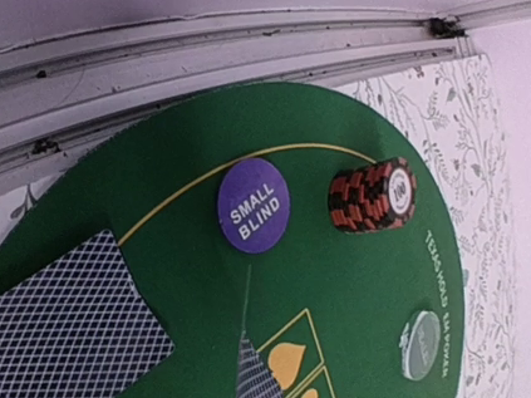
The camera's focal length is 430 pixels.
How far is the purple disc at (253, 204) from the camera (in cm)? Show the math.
Real size ≈ 4.6 cm
Edge pixels: (253, 158), (253, 252)
Size in pixels = 252 - 158 = 94 px
Depth = focal length × real size / size in pixels = 430 × 4.6 / 94 = 21.0 cm
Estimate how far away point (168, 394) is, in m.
0.186
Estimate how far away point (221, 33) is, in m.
0.262
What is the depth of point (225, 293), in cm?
20.4
